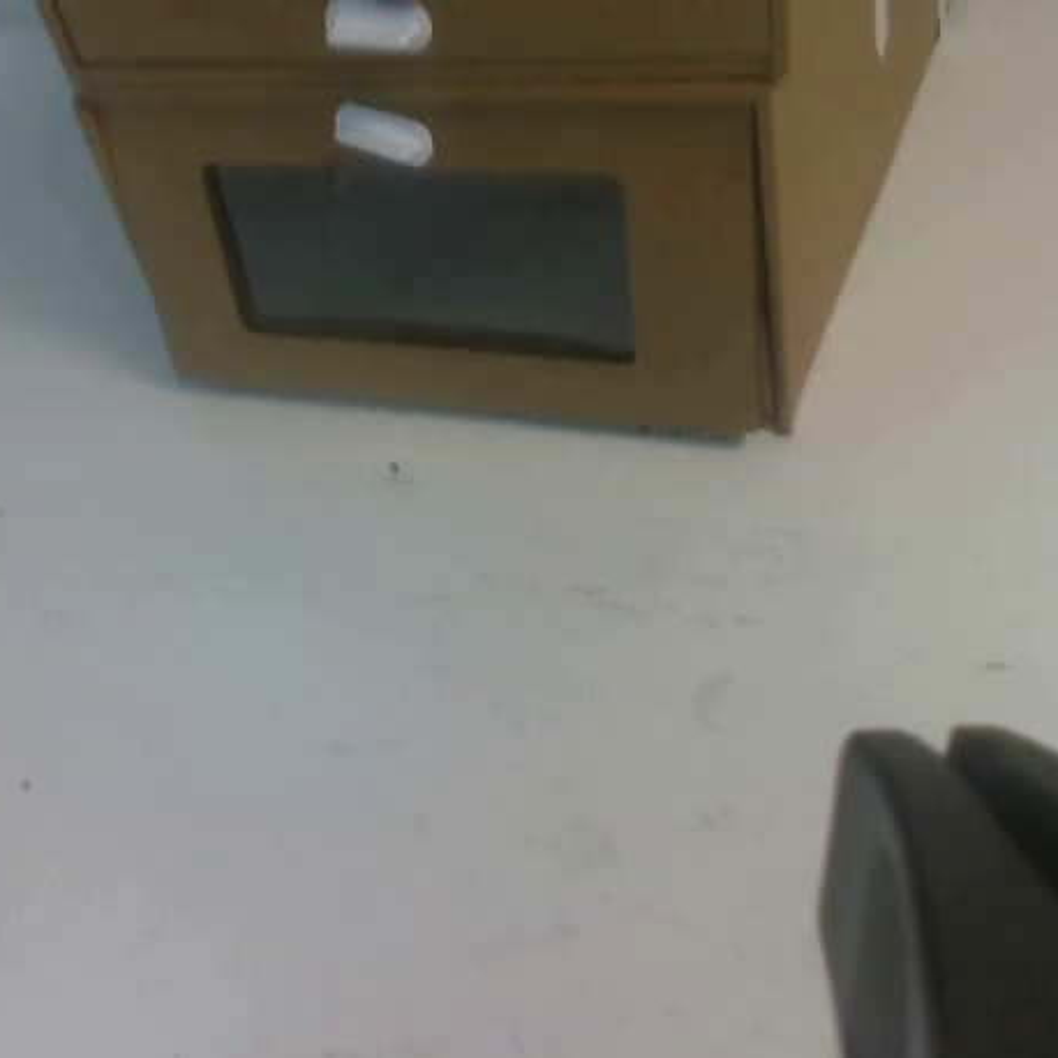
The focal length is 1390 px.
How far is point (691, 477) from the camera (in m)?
0.533
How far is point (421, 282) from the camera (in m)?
0.551
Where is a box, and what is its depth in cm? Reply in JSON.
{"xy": [576, 213], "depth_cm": 49.0}
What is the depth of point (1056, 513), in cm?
47.6
